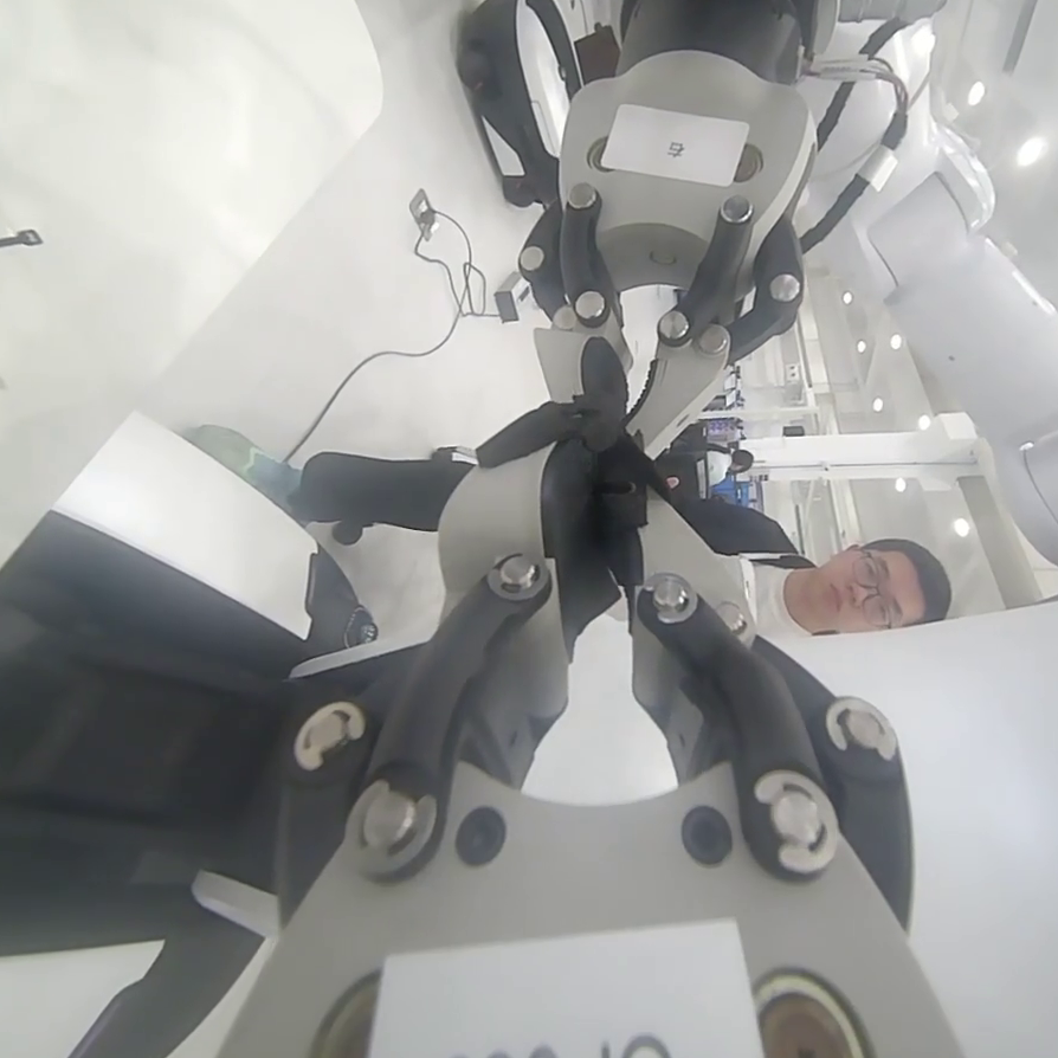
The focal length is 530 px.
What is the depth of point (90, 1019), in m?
0.473
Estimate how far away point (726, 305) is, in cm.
14.6
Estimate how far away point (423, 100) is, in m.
1.666
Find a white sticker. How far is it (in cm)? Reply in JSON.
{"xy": [644, 1008], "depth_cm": 4.8}
